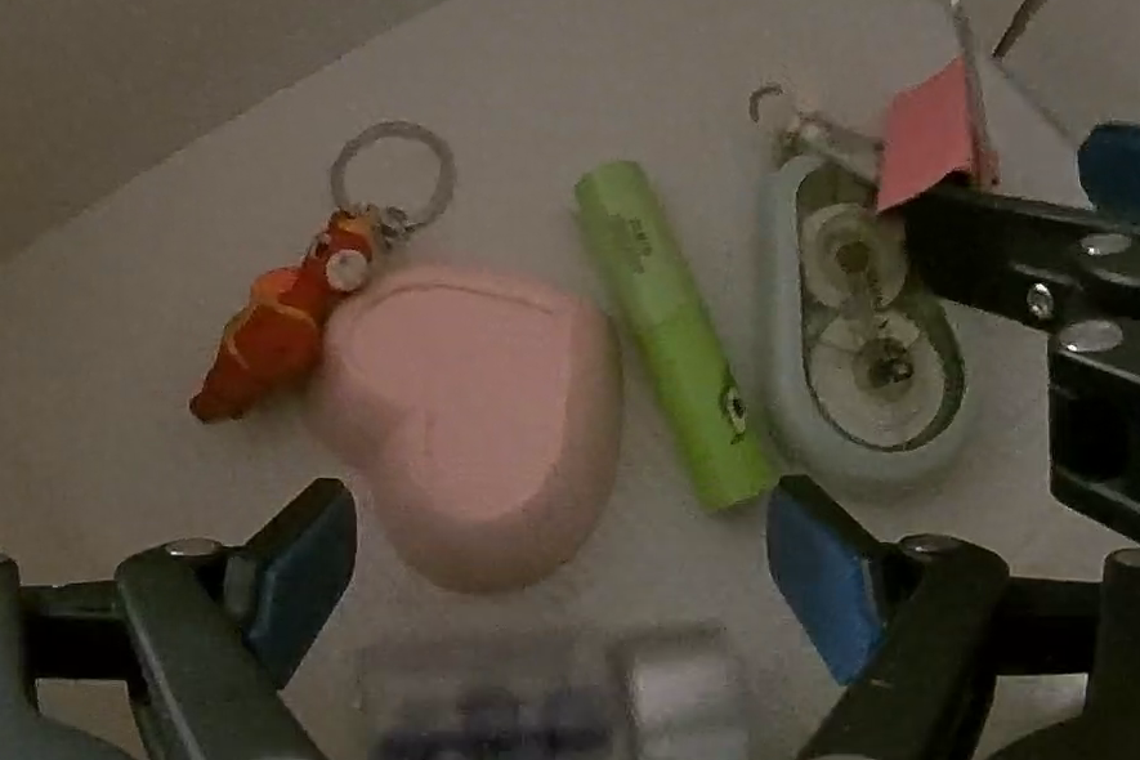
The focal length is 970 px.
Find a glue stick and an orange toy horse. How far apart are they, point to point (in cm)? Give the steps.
Glue stick: pixel (648, 277), depth ≈ 20.2 cm
Orange toy horse: pixel (268, 347), depth ≈ 18.6 cm
Gap in the image plane ≈ 7.8 cm
Depth gap = 20.2 − 18.6 = 1.6 cm
Straight-line distance = √(gap in the image plane² + depth gap²) = √(7.8² + 1.6²) = 8.0 cm
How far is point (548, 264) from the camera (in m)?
0.22
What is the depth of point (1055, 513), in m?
0.20
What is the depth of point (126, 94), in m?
0.20
